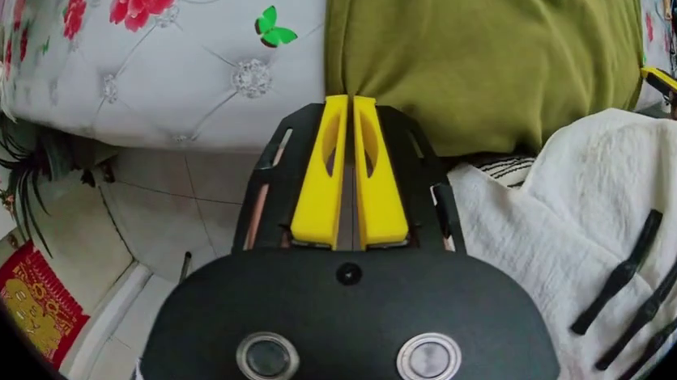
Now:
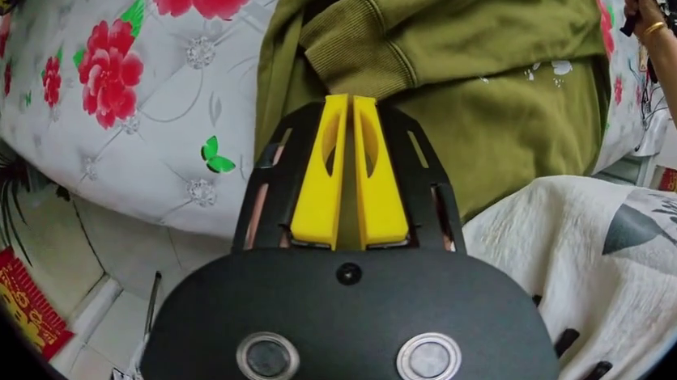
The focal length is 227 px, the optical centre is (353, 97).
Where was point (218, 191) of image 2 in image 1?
[273, 72]
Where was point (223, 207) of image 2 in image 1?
[278, 94]
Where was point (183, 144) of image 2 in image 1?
[232, 21]
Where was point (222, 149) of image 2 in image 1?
[281, 20]
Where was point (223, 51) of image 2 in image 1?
out of view
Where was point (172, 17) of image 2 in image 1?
out of view
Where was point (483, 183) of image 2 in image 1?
[557, 69]
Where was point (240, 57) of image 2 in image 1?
out of view
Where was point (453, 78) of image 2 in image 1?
out of view
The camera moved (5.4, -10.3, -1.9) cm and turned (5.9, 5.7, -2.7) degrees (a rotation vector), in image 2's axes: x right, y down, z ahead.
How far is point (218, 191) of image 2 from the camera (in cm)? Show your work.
In image 1: (273, 72)
Lens distortion: too large to triangulate
Depth ≈ 19.9 cm
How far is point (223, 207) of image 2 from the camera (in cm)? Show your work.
In image 1: (278, 94)
Lens distortion: too large to triangulate
Depth ≈ 20.1 cm
